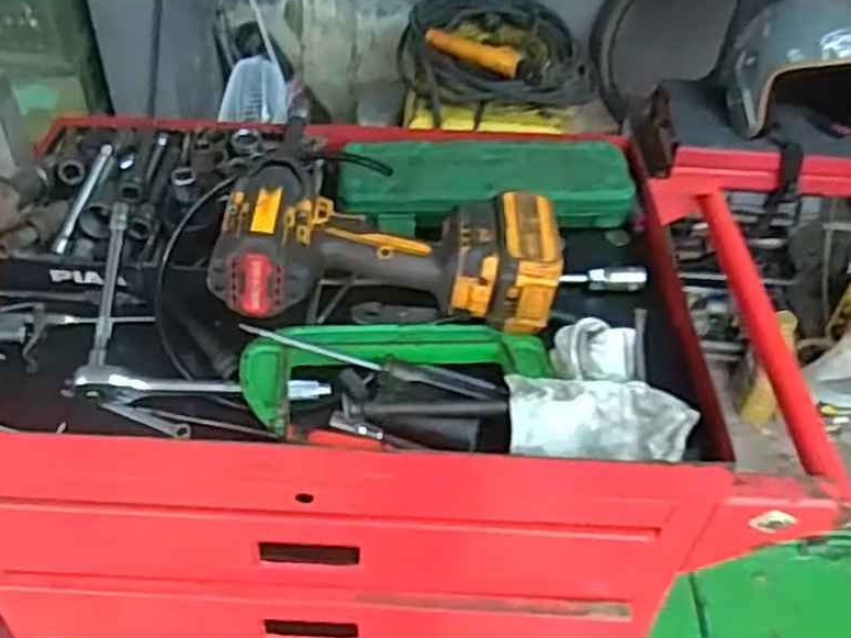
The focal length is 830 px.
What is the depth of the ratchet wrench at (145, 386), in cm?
64.4
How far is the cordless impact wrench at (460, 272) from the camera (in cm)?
69.5
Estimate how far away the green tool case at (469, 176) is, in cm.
81.6
